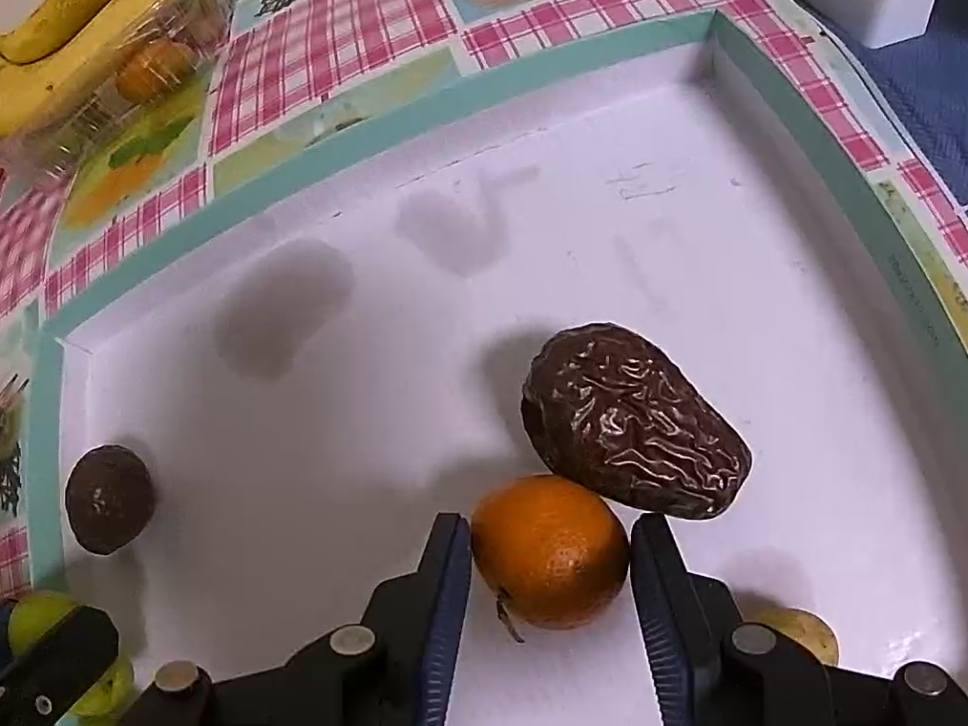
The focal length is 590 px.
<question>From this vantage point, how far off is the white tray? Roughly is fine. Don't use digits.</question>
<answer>Seven inches</answer>
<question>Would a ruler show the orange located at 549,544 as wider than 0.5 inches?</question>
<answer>Yes</answer>
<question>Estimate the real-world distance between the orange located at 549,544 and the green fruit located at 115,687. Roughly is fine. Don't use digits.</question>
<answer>Six inches</answer>
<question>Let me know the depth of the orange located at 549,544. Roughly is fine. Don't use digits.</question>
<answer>Four inches</answer>
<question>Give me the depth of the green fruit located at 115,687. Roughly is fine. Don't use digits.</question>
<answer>Five inches</answer>
